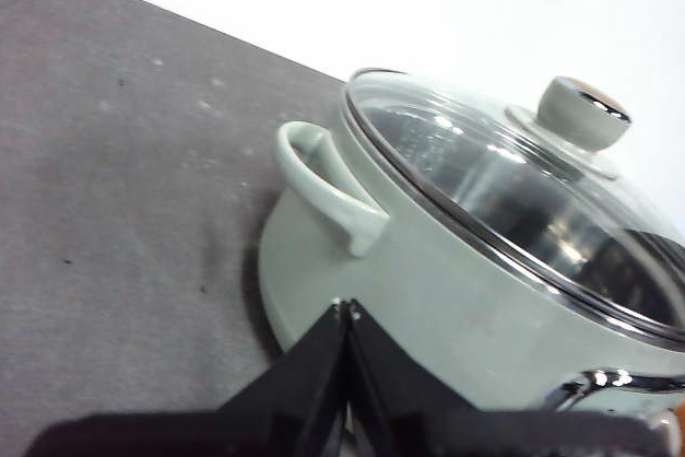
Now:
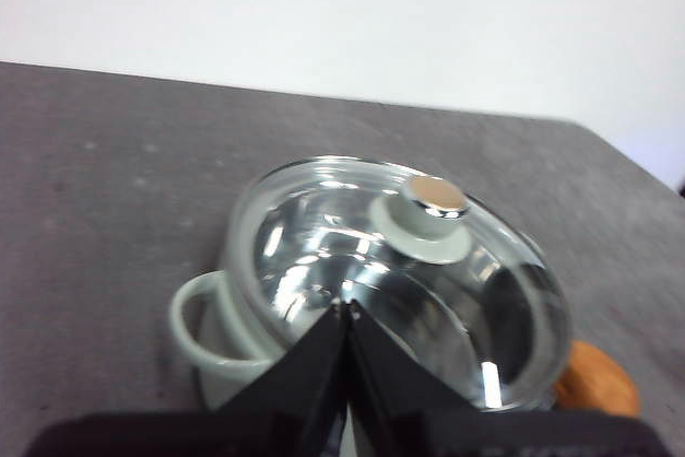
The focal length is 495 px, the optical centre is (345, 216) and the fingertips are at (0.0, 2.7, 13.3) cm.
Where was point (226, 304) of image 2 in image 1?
[335, 155]
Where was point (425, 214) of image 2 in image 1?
[591, 108]
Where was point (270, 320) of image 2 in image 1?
[402, 162]
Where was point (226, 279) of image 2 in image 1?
[333, 137]
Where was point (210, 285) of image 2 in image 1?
[314, 138]
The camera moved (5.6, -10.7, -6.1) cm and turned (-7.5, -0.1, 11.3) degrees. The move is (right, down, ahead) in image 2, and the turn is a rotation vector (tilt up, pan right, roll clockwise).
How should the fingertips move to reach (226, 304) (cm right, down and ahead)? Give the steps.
Match in image 1: (335, 155)
Lens distortion: small
With the camera's turn undone = (335, 155) rotated by (7.5, 0.1, -11.3) degrees = (317, 91)
Parallax in y = 91 - 304 = -213 px
Pixels from centre = 91 - 216 = -125 px
Depth = (focal length × move down - pixels from centre × move ahead) / parallax = (495 × (-10.7) - (-125) × (-6.1)) / (-213) = (-5296.5 - 762.5) / (-213) = -6059 / (-213) = 28.4 cm
Right of the camera = (x - centre x) × depth / focal length = (226 - 345) × 28.4 / 495 = -6.8 cm
Down from the camera = (y - centre y) × depth / focal length = (304 - 216) × 28.4 / 495 = 5.0 cm
From the fingertips = (right, down, depth) - fingertips = (-6.8, 5.0, 28.4) - (0.0, 2.7, 13.3) = (-6.8, 2.3, 15.1) cm
Between the fingers? no
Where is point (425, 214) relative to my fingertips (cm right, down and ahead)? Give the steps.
Match in image 1: (591, 108)
Lens distortion: small
With the camera's turn undone = (591, 108) rotated by (7.5, 0.1, -11.3) degrees = (570, -11)
Parallax in y = -11 - 214 = -225 px
Pixels from centre = -11 - 216 = -227 px
Depth = (focal length × move down - pixels from centre × move ahead) / parallax = (495 × (-10.7) - (-227) × (-6.1)) / (-225) = (-5296.5 - 1384.7) / (-225) = -6681.2 / (-225) = 29.7 cm
Right of the camera = (x - centre x) × depth / focal length = (425 - 345) × 29.7 / 495 = 4.8 cm
Down from the camera = (y - centre y) × depth / focal length = (214 - 216) × 29.7 / 495 = -0.1 cm
From the fingertips = (right, down, depth) - fingertips = (4.8, -0.1, 29.7) - (0.0, 2.7, 13.3) = (4.8, -2.8, 16.4) cm
Between the fingers? no
